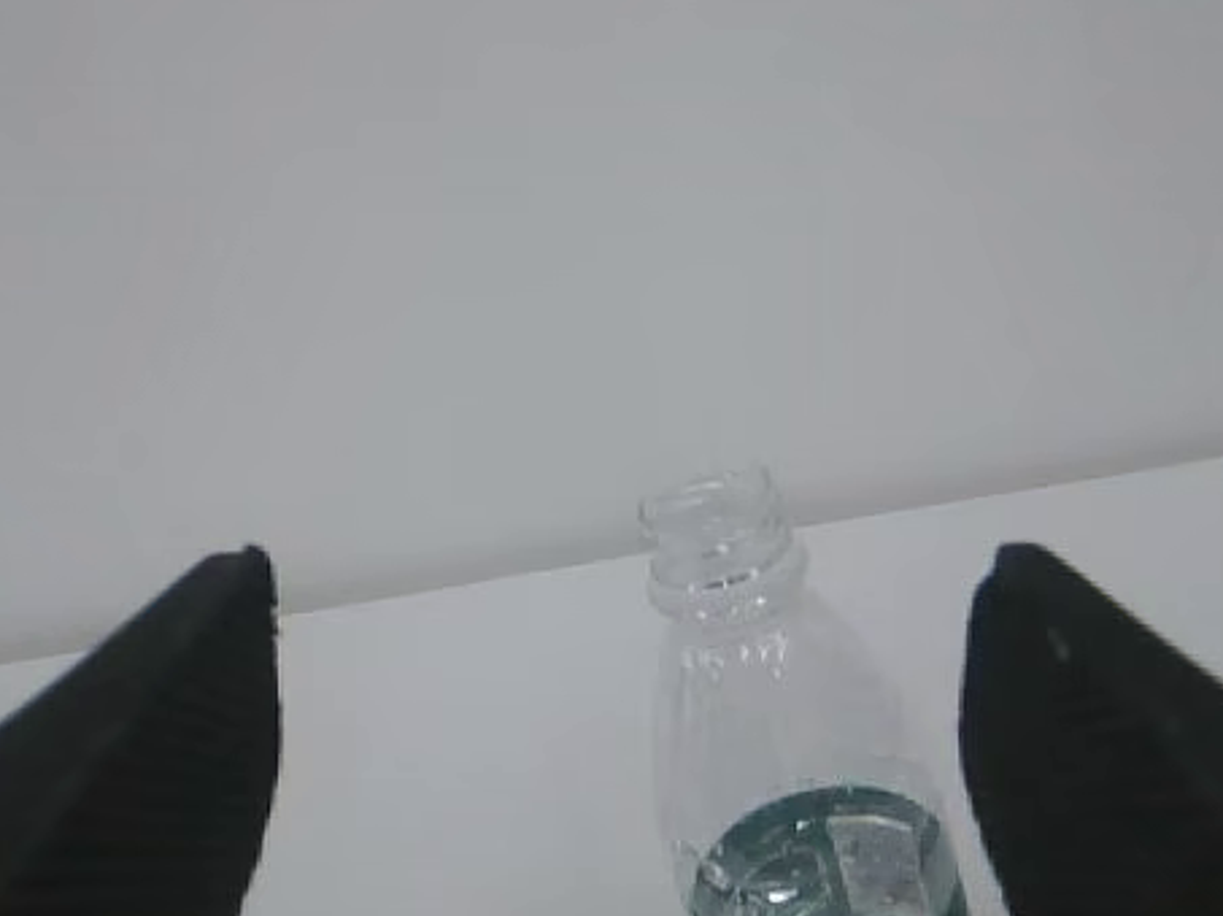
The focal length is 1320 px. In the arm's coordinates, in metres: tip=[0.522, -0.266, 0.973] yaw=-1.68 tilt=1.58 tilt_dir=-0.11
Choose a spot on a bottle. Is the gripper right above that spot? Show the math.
Bottle: at (805, 836)
Spot straight below the gripper: below the image
Gap right in the image ≈ 0.010 m
Gap up in the image ≈ 0.102 m
Image right, in the arm's axes = (cos(yaw), sin(yaw)) = (cos(-1.68), sin(-1.68)) = (-0.109, -0.994)
Image up, in the arm's axes = (-sin(yaw), cos(yaw)) = (0.994, -0.109)
Move = gap right × image right + gap up × image up = 0.010 × (-0.109, -0.994) + 0.102 × (0.994, -0.109) = (0.100, -0.021) m
Target = tip + move = (0.522, -0.266) + (0.100, -0.021) = (0.622, -0.287) m
Length of the move = √(0.100² + (-0.021)²) = 0.102 m
Lined up (within 0.02 m)? 0.102 ≥ 0.02, so no
